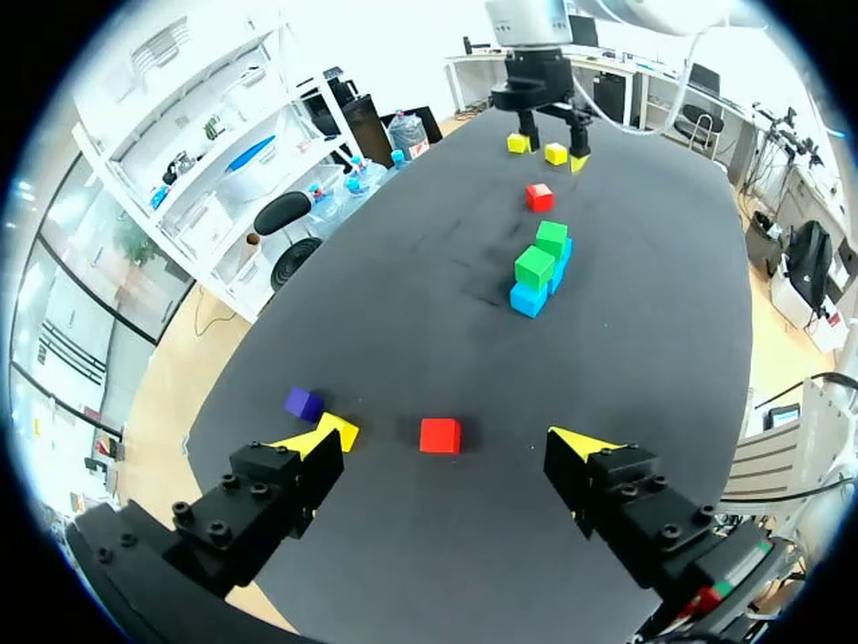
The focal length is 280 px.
[INFO] camera-to-yellow cube located at x=555, y=153 distance (cm): 40.7
[INFO] camera-to-purple cube located at x=302, y=403 distance (cm): 27.8
[INFO] camera-to-red cube located at x=439, y=432 distance (cm): 23.2
[INFO] camera-to-green cube located at x=534, y=264 distance (cm): 25.8
[INFO] distance the red cube located at x=439, y=432 to the green cube located at x=534, y=264 (cm): 17.9
[INFO] the green cube located at x=534, y=264 width, estimated (cm): 3.7
